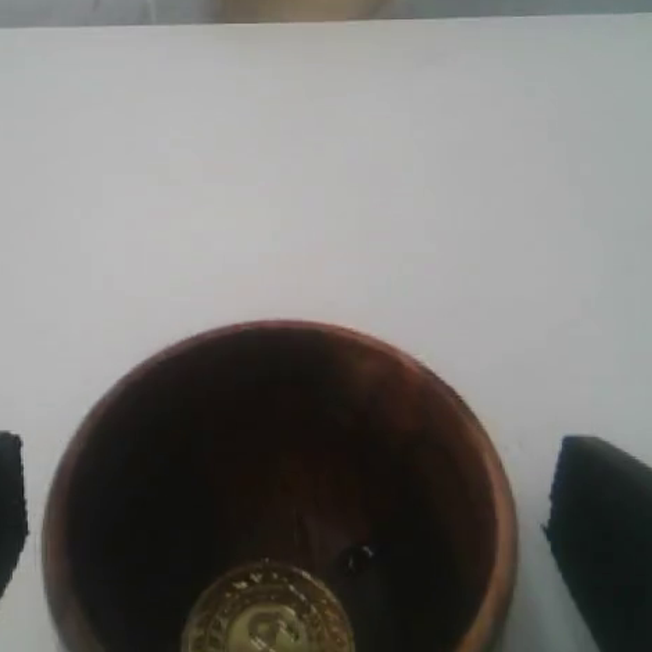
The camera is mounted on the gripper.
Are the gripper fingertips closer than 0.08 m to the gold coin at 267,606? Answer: Yep
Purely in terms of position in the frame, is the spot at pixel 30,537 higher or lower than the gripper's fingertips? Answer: Lower
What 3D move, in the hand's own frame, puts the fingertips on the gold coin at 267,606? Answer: 0.004 m to the left, 0.044 m down, 0.014 m forward
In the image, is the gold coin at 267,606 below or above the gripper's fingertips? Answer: Below
